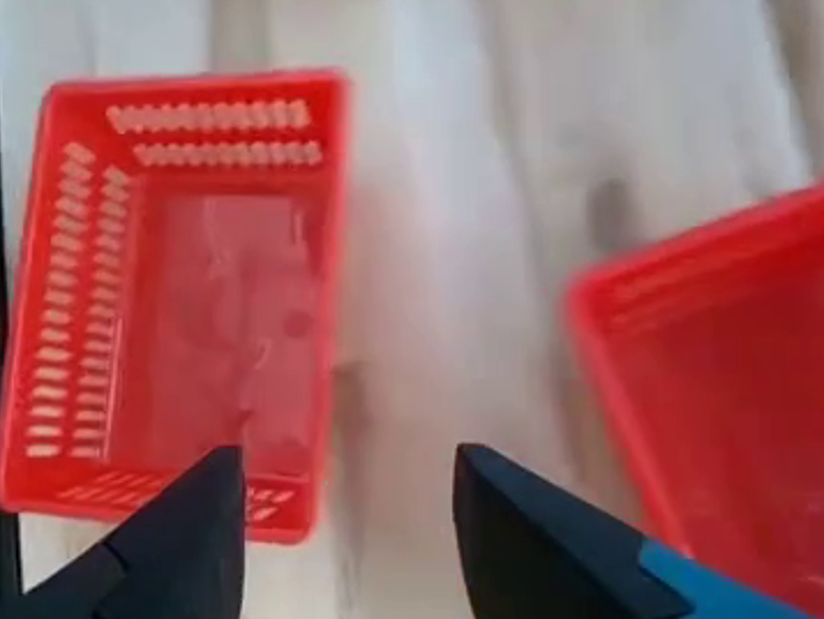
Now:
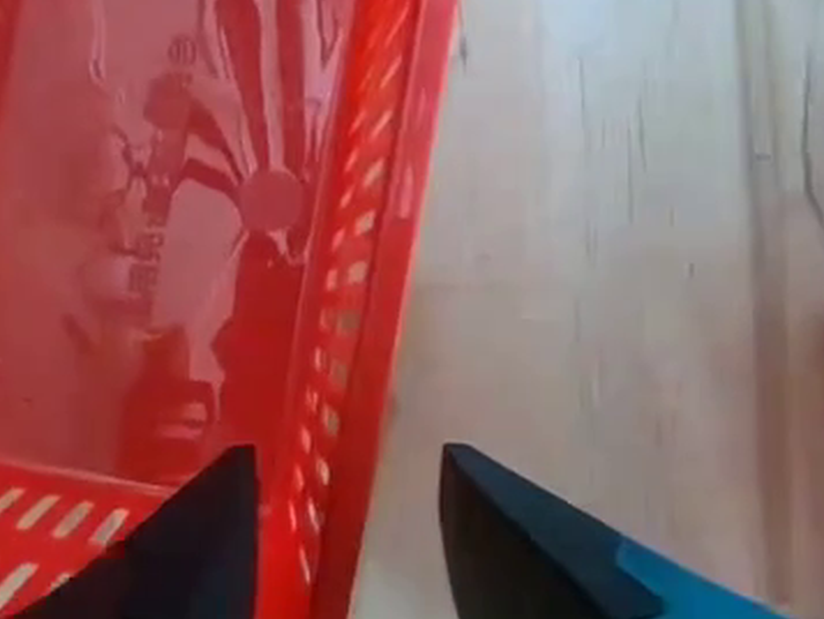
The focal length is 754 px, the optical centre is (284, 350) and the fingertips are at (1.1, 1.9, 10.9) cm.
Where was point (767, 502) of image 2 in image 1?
[579, 467]
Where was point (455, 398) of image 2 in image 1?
[403, 413]
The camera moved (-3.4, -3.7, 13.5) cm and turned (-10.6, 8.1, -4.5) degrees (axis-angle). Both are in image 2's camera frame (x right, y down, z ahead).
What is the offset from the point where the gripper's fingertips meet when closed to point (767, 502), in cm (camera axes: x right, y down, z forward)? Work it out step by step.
In image 1: (579, 467)
Lens distortion: small
With the camera's turn undone = (579, 467) rotated by (10.6, -8.1, 4.5) degrees = (455, 342)
Parallax in x = 455 - 767 = -312 px
Pixels from centre = 455 - 284 = 171 px
Depth = (focal length * move right - pixels from centre * move ahead) / parallax = (754 * (-3.4) - 171 * 13.5) / (-312) = (-2563.6 - 2308.5) / (-312) = -4872.1 / (-312) = 15.6 cm
Right of the camera = (x - centre x) * depth / focal length = (767 - 284) * 15.6 / 754 = 10.0 cm
Down from the camera = (y - centre y) * depth / focal length = (502 - 350) * 15.6 / 754 = 3.1 cm
From the fingertips = (right, down, depth) - fingertips = (10.0, 3.1, 15.6) - (1.1, 1.9, 10.9) = (8.9, 1.2, 4.7) cm
Between the fingers? no
